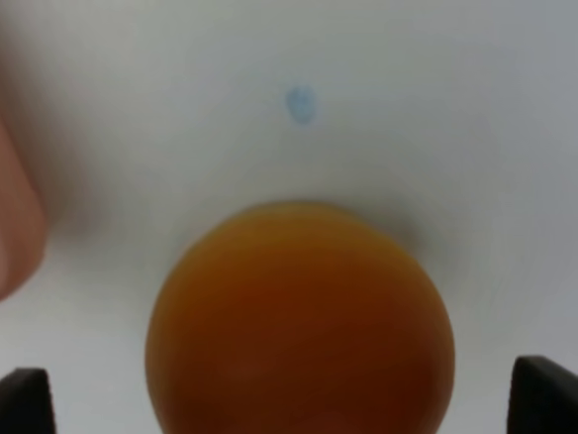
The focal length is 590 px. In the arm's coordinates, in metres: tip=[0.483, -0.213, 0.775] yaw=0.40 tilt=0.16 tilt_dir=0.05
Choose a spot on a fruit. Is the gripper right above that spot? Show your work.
Fruit: pixel (302, 337)
Where the gripper would land: (284, 395)
Error right in the picture ≈ 0.003 m
Error up in the picture ≈ 0.011 m
Picture right, in the arm's axes = (cos(yaw), sin(yaw)) = (cos(0.40), sin(0.40)) = (0.921, 0.389)
Picture up, in the arm's axes = (-sin(yaw), cos(yaw)) = (-0.389, 0.921)
Move = error right × picture right + error up × picture up = 0.003 × (0.921, 0.389) + 0.011 × (-0.389, 0.921) = (-0.002, 0.011) m
Target = tip + move = (0.483, -0.213) + (-0.002, 0.011) = (0.481, -0.202) m
Distance to move = √((-0.002)² + 0.011²) = 0.011 m
Lined up (within 0.02 m)? 0.011 < 0.02, so yes
